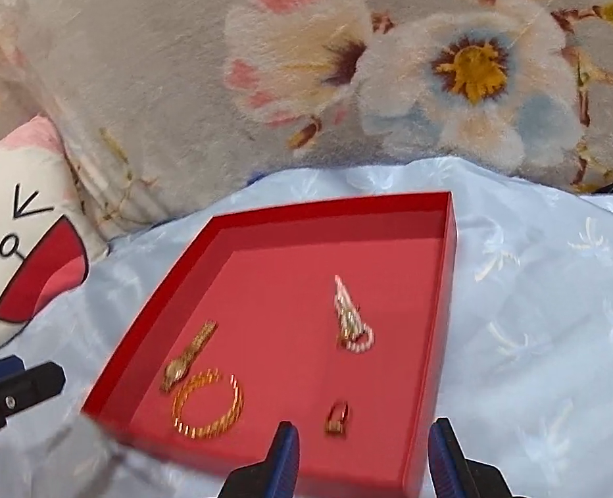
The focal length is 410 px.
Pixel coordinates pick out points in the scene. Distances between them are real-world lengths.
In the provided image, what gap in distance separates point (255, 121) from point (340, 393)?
33.0 cm

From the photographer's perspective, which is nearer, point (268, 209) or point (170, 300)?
point (170, 300)

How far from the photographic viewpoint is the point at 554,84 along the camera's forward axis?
0.303m

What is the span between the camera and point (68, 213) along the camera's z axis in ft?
1.905

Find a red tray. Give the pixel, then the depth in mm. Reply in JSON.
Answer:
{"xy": [434, 352], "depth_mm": 220}

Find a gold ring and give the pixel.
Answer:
(335, 417)

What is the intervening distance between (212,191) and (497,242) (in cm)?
38.4

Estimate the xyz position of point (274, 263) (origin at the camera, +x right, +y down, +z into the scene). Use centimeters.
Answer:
(-3.1, 1.4, 40.1)

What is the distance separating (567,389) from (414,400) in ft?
0.330

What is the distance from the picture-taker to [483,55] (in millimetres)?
314

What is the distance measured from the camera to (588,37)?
0.842ft

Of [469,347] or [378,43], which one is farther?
[378,43]

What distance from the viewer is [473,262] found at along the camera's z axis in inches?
12.40

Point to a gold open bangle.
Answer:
[208, 406]

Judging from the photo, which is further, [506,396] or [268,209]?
[268,209]

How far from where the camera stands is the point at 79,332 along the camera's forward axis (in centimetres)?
44.0

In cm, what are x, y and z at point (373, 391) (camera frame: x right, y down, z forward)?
(4.3, 9.1, 24.8)

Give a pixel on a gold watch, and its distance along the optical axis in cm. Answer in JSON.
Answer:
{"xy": [186, 355], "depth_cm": 33.0}

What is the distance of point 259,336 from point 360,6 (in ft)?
1.011

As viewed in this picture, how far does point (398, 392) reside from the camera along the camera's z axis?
24.1 cm

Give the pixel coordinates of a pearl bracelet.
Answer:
(352, 313)

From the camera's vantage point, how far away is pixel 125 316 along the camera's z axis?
17.07 inches
